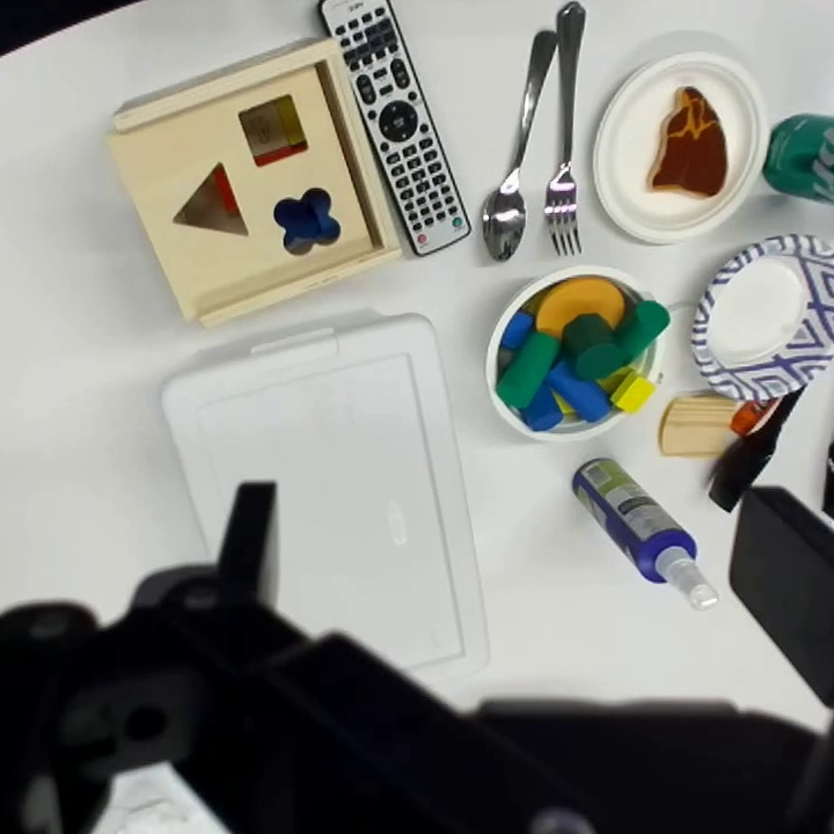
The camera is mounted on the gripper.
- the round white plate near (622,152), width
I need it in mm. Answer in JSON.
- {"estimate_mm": 150}
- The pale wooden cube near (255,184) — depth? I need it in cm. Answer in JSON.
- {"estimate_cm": 55.6}
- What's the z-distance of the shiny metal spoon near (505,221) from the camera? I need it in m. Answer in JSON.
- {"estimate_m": 0.679}
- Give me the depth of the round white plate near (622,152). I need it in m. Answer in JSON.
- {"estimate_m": 0.689}
